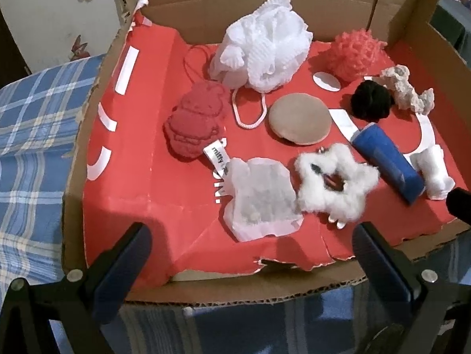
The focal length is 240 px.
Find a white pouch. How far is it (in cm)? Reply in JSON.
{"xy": [261, 197], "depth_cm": 15.4}
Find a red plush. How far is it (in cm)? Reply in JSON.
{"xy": [195, 125], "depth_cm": 16.8}
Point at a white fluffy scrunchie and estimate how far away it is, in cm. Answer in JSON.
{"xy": [334, 185], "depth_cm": 17.2}
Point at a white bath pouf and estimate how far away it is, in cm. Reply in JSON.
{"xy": [263, 53], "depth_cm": 18.6}
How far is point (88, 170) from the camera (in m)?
0.120
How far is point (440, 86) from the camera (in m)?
0.227
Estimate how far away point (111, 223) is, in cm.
12.8
